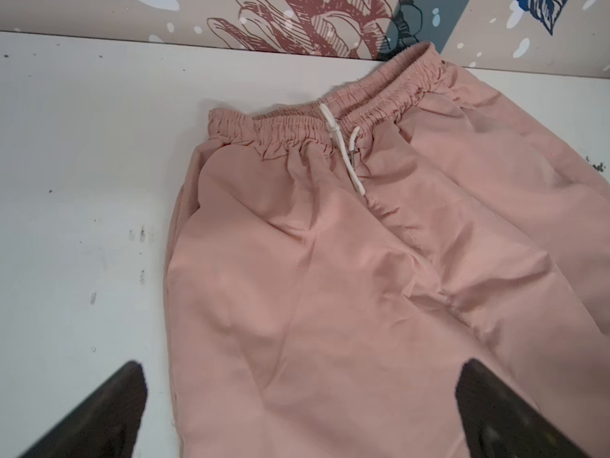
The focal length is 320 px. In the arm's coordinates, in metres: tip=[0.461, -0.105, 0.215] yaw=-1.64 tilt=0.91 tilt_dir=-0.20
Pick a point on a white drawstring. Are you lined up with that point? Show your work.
White drawstring: pixel (344, 150)
Spot straight below the gripper: (260, 362)
Gap right in the picture ≈ 0.081 m
Gap up in the picture ≈ 0.189 m
Picture right, in the arm's axes = (cos(yaw), sin(yaw)) = (cos(-1.64), sin(-1.64)) = (-0.069, -0.998)
Picture up, in the arm's axes = (-sin(yaw), cos(yaw)) = (0.998, -0.069)
Move = gap right × picture right + gap up × picture up = 0.081 × (-0.069, -0.998) + 0.189 × (0.998, -0.069) = (0.183, -0.094) m
Goal = tip + move = (0.461, -0.105) + (0.183, -0.094) = (0.644, -0.199) m
Distance to move = √(0.183² + (-0.094)²) = 0.206 m
Lined up (within 0.02 m)? 0.206 ≥ 0.02, so no
